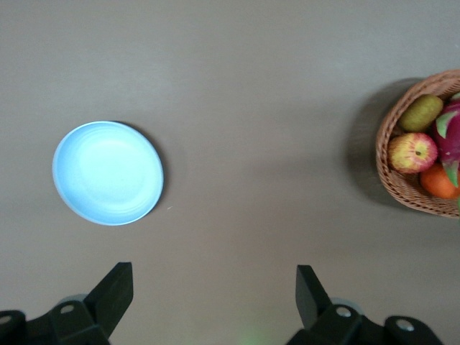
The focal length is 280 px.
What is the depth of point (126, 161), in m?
0.52
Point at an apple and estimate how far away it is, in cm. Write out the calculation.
Pixel: (412, 151)
Edge pixels: (412, 133), (412, 172)
Size in the image = 172 - 133 = 39 px
True size ≈ 6.6 cm
Distance from the camera = focal length * true size / size in the image = 280 * 6.6 / 39 = 47.4 cm
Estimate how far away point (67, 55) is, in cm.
47.9
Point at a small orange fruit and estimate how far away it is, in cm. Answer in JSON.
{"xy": [435, 182], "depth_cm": 48.6}
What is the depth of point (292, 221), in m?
0.57
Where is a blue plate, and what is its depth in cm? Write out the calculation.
Pixel: (108, 169)
Edge pixels: (52, 173), (162, 173)
Size in the image = 162 - 52 = 110 px
True size ≈ 20.3 cm
Distance from the camera = focal length * true size / size in the image = 280 * 20.3 / 110 = 51.7 cm
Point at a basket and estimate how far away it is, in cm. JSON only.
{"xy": [405, 188], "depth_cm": 51.1}
